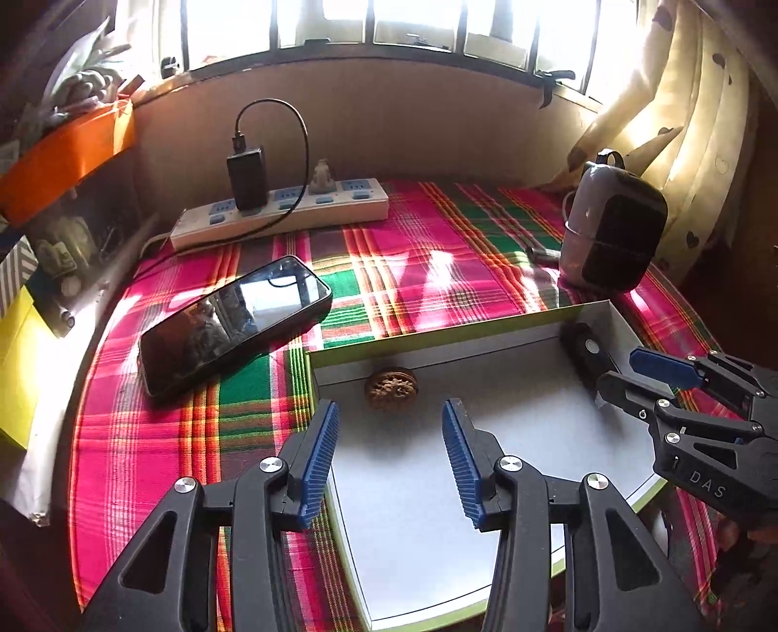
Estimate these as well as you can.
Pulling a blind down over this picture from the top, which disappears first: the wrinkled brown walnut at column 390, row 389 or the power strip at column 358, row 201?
the power strip
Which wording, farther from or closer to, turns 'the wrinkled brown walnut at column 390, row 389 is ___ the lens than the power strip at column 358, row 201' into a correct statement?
closer to
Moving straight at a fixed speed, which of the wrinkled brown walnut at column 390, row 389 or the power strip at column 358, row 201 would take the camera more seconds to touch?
the power strip
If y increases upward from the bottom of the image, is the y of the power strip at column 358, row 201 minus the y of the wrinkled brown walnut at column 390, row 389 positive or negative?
positive
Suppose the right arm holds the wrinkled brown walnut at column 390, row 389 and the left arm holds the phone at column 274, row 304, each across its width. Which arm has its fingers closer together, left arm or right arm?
right arm
